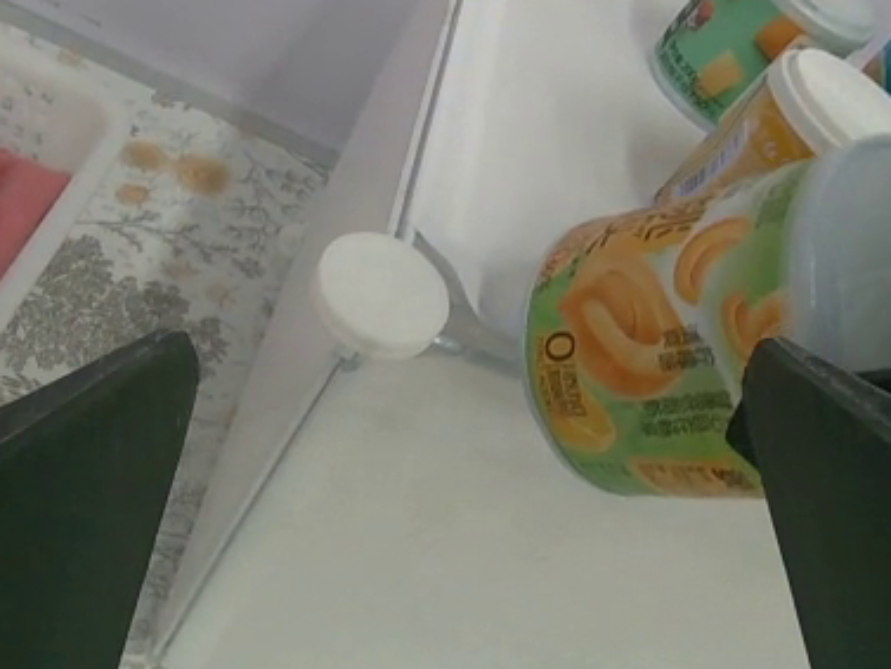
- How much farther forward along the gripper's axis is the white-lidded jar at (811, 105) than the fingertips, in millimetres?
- 130 millimetres
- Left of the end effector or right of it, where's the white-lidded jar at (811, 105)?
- Right
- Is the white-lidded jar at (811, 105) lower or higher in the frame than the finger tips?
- Higher
